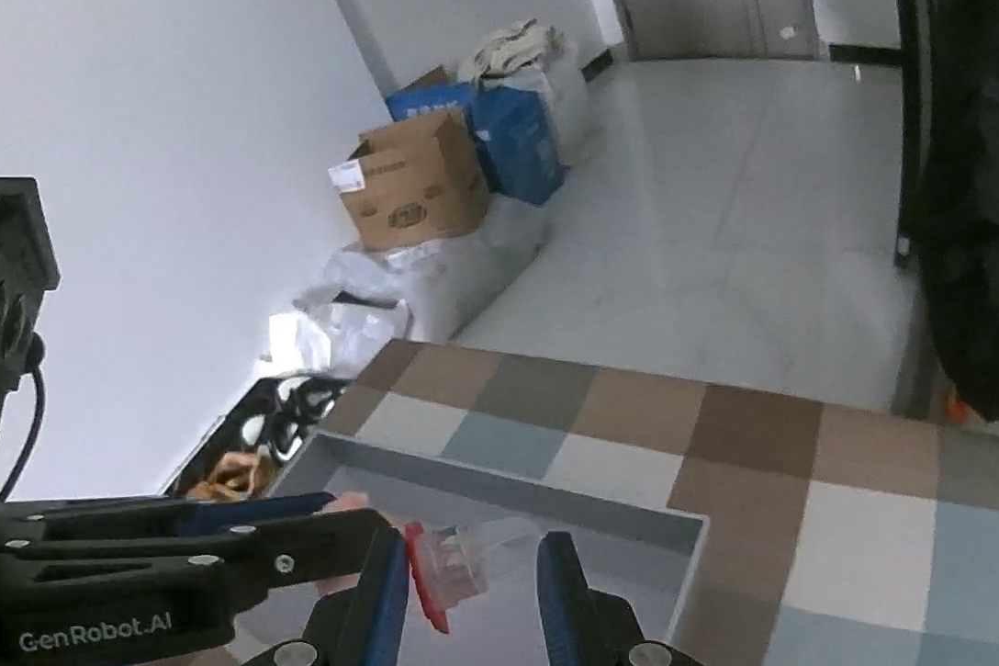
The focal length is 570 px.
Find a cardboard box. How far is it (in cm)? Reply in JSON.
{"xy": [411, 183], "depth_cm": 105.9}
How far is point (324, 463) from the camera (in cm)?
26.8
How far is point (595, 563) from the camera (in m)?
0.21
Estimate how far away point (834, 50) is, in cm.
156.3
